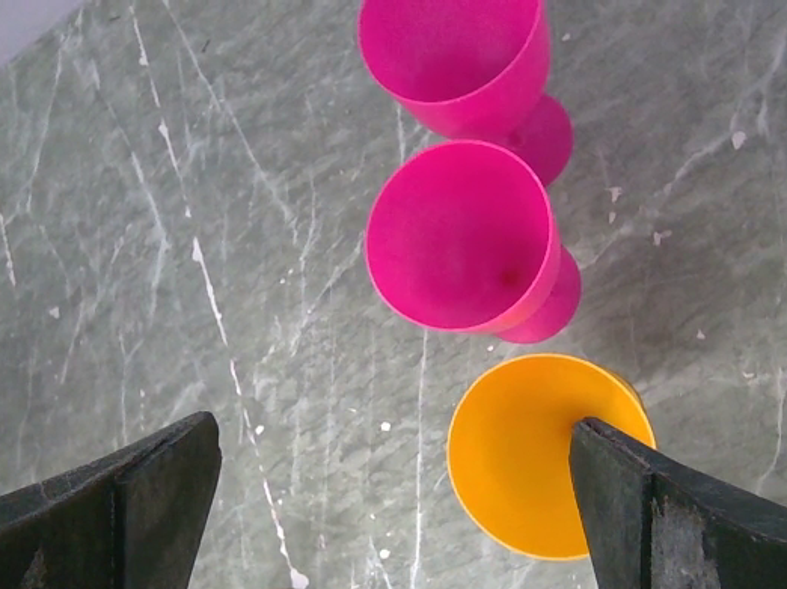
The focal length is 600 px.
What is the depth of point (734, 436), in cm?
35.9
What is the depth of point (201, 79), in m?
0.512
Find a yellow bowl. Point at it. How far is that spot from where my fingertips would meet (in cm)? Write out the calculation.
Where the fingertips would meet: at (404, 424), depth ≈ 14.9 cm
Yellow bowl: at (511, 430), depth ≈ 27.8 cm
Forward = object depth − fingertip depth = 27.8 − 14.9 = 12.9 cm
Right of the fingertips ≈ 4.8 cm
Down from the fingertips ≈ 1.7 cm
Straight-line distance = √(forward² + right² + down²) = √(12.9² + 4.8² + 1.7²) = 13.9 cm
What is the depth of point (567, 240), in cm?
39.8
